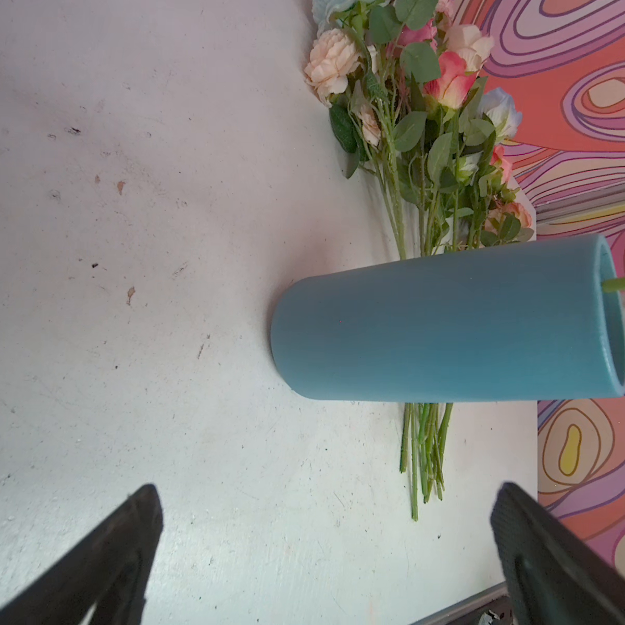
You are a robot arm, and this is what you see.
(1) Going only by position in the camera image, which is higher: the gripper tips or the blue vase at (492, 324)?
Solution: The blue vase at (492, 324)
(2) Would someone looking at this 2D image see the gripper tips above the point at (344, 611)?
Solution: Yes
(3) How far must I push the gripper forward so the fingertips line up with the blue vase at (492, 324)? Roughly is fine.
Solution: About 8 cm
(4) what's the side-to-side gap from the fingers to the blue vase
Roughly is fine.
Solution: Right: 8 cm
